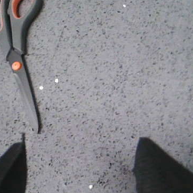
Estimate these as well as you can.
Gripper-frame vertical error to the scissors at pixel x=13, y=46?
-> Up 0.5 in
Along the approach axis only, how far from the fingertips to the scissors at pixel x=13, y=46?
Options: 7.8 in | 3.7 in
-> 7.8 in
Lateral offset direction of the scissors at pixel x=13, y=46 relative to the TCP: left or right?
Options: right | left
-> left
